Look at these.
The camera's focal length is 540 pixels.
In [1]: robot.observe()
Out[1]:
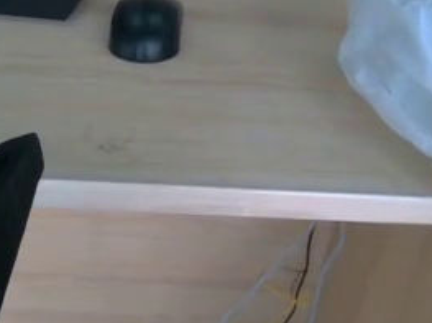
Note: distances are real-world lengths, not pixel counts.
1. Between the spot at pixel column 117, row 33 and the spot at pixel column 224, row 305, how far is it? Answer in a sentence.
From the spot at pixel column 224, row 305 to the spot at pixel column 117, row 33 it is 73.6 cm.
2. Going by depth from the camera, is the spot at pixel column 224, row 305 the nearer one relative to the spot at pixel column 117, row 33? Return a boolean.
false
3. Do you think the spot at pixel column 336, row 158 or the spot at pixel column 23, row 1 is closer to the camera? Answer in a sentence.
Weighing the spot at pixel column 336, row 158 against the spot at pixel column 23, row 1 for camera distance, the nearer is the spot at pixel column 336, row 158.
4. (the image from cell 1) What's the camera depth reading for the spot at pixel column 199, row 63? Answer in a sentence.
The depth of the spot at pixel column 199, row 63 is 38.3 cm.
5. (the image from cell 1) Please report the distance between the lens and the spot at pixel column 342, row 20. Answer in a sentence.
The spot at pixel column 342, row 20 has a depth from the camera of 47.3 cm.
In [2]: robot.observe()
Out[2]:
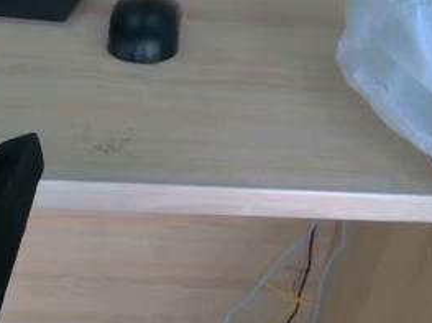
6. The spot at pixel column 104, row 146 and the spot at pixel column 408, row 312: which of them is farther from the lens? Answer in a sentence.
Between the spot at pixel column 104, row 146 and the spot at pixel column 408, row 312, the one lying at greater depth is the spot at pixel column 408, row 312.
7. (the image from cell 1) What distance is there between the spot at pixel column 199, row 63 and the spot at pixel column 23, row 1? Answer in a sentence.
The real-world distance between the spot at pixel column 199, row 63 and the spot at pixel column 23, row 1 is approximately 16.0 cm.
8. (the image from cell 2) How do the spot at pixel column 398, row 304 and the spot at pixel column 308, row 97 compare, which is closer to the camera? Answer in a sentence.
Of the spot at pixel column 398, row 304 and the spot at pixel column 308, row 97, the camera is closer to the spot at pixel column 308, row 97.
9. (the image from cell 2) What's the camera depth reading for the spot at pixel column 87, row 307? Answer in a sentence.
The spot at pixel column 87, row 307 lies at roughly 101.2 cm from the camera.
